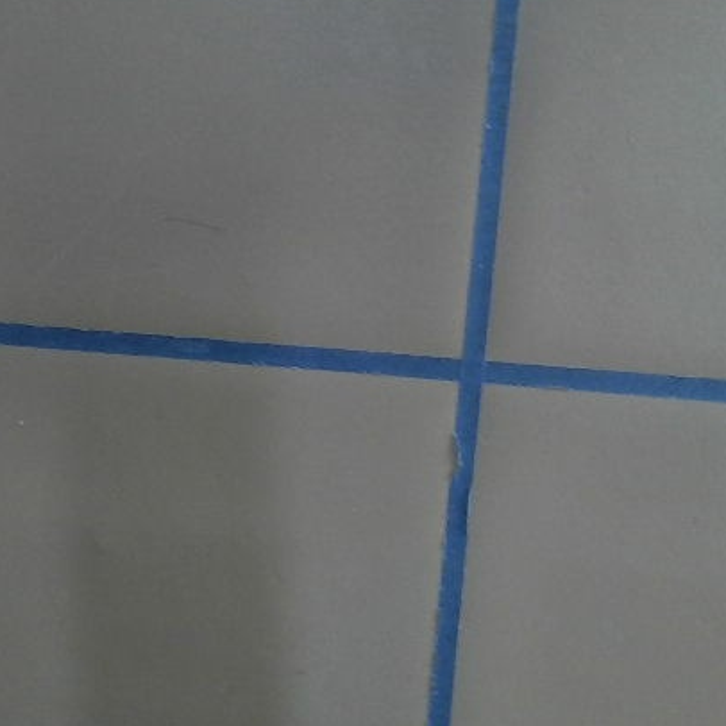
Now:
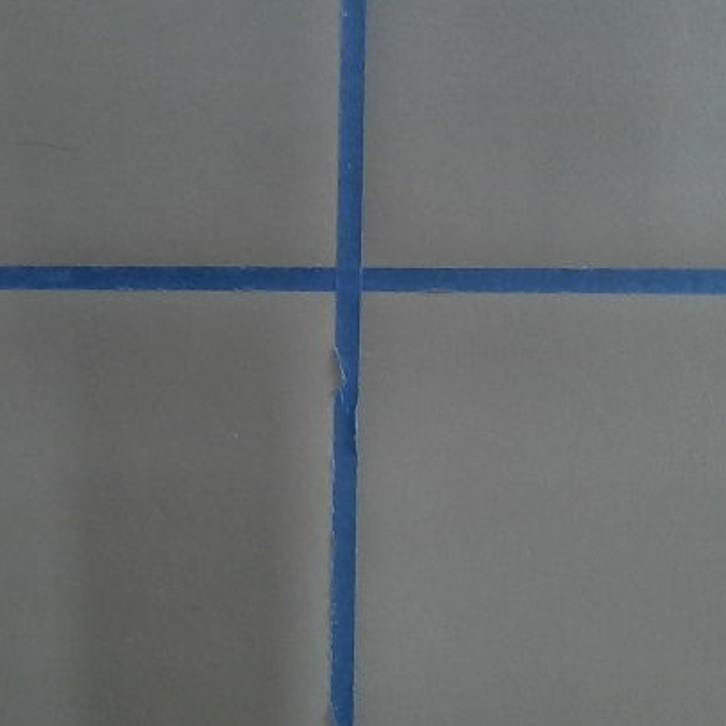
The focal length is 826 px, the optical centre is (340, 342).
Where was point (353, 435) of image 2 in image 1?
[465, 517]
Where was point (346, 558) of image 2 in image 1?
[449, 633]
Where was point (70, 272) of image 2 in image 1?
[207, 344]
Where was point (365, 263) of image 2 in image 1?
[489, 357]
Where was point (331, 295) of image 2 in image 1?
[454, 385]
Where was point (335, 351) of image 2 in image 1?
[454, 437]
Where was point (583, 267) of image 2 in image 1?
[690, 376]
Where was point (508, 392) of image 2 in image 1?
[613, 486]
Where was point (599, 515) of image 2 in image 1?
[689, 606]
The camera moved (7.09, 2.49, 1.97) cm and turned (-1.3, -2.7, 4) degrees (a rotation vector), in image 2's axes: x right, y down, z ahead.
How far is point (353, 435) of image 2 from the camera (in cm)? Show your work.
Match in image 1: (465, 517)
Lens distortion: small
With the camera's turn undone = (465, 517) rotated by (1.3, 2.7, -4) degrees = (516, 488)
Disparity in x = 516 - 353 = 163 px
Pixels from centre = 516 - 340 = 176 px
Depth = (focal length * move right - pixels from centre * move ahead) / disparity = (826 * 7.09 - 176 * 1.97) / 163 = (5856.34 - 346.72) / 163 = 5509.62 / 163 = 33.8 cm
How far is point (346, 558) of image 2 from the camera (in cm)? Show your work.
Match in image 1: (449, 633)
Lens distortion: small
With the camera's turn undone = (449, 633) rotated by (1.3, 2.7, -4) degrees = (507, 605)
Disparity in x = 507 - 346 = 161 px
Pixels from centre = 507 - 340 = 167 px
Depth = (focal length * move right - pixels from centre * move ahead) / disparity = (826 * 7.09 - 167 * 1.97) / 161 = (5856.34 - 328.99) / 161 = 5527.35 / 161 = 34.3 cm
